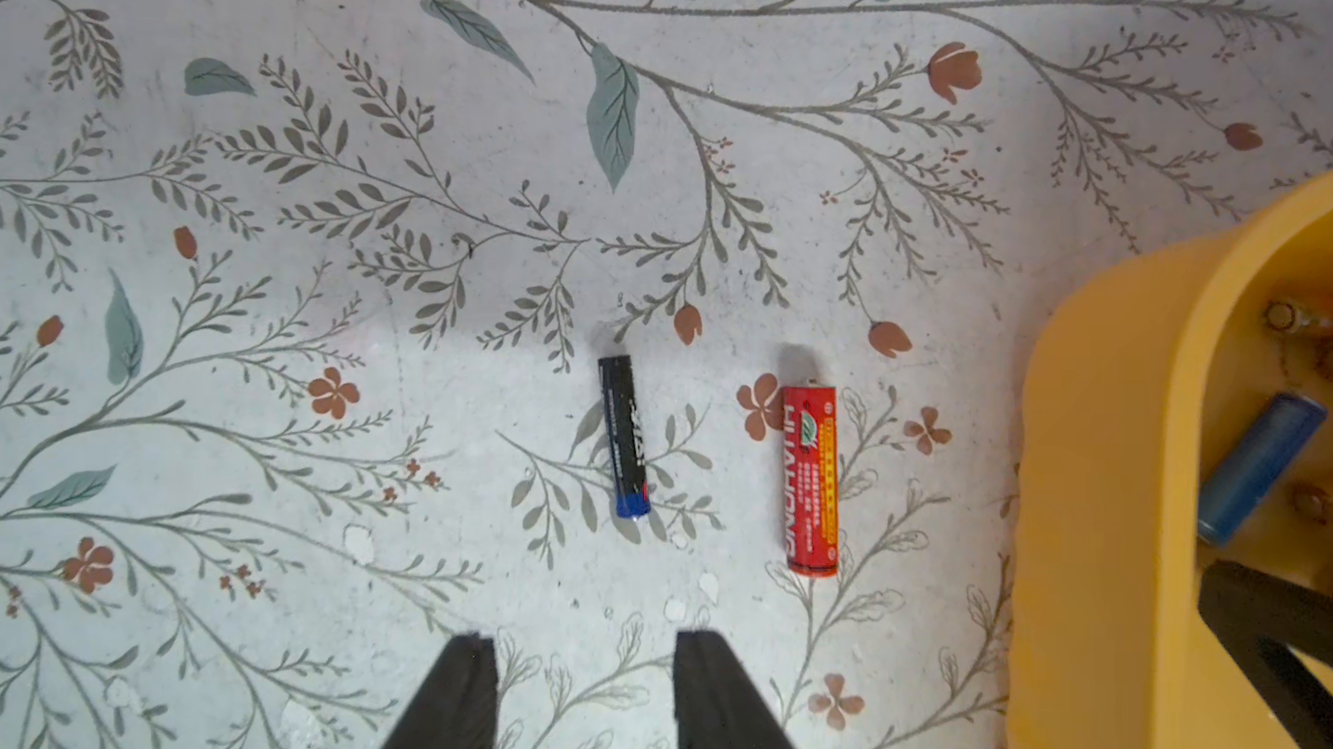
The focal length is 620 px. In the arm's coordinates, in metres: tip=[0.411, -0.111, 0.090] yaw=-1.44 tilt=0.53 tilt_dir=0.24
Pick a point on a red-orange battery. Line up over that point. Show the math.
Red-orange battery: pixel (808, 404)
Going straight down, the gripper lands at: (620, 523)
Gap right in the image: about 0.051 m
Gap up in the image: about 0.032 m
Image right, in the arm's axes = (cos(yaw), sin(yaw)) = (cos(-1.44), sin(-1.44)) = (0.130, -0.991)
Image up, in the arm's axes = (-sin(yaw), cos(yaw)) = (0.991, 0.130)
Move = gap right * image right + gap up * image up = 0.051 * (0.130, -0.991) + 0.032 * (0.991, 0.130) = (0.038, -0.046) m
Goal = tip + move = (0.411, -0.111) + (0.038, -0.046) = (0.449, -0.157) m
Distance to move = sqrt(0.038^2 + (-0.046)^2) = 0.060 m
Lined up already (within 0.02 m)? 0.060 >= 0.02, so no
